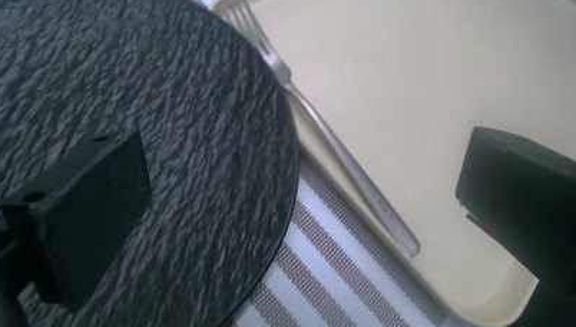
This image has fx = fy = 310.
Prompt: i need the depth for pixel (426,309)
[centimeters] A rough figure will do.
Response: 18

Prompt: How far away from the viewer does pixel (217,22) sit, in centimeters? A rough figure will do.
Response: 19

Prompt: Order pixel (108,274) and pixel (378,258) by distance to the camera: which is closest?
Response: pixel (108,274)

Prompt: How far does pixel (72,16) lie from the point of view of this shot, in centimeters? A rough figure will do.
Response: 17

